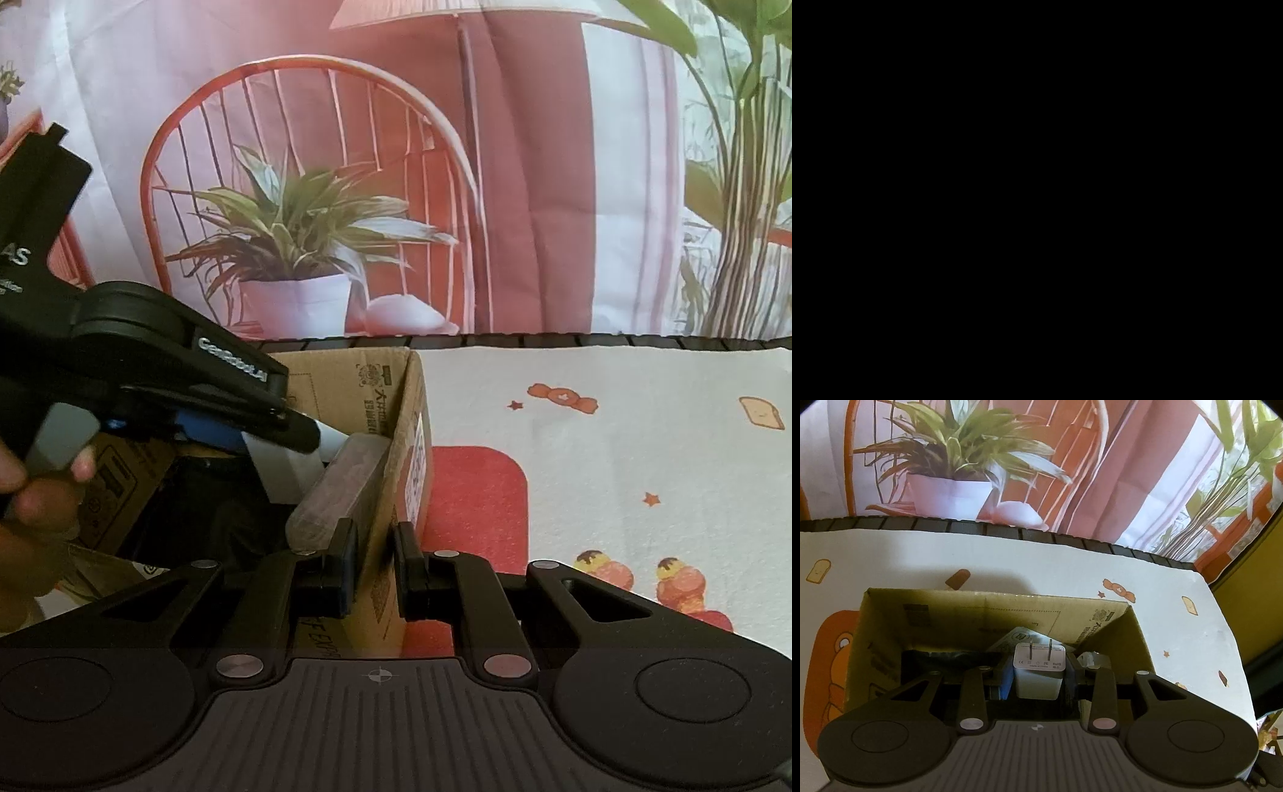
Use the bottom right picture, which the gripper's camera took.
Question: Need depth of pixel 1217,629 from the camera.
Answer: ~38.0 cm.

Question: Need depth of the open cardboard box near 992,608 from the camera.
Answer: ~15.3 cm.

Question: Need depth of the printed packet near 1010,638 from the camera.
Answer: ~18.4 cm.

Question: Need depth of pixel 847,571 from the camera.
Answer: ~22.6 cm.

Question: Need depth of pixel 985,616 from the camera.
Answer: ~15.8 cm.

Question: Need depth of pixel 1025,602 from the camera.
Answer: ~15.5 cm.

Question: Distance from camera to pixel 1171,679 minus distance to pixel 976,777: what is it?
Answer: ~23.4 cm.

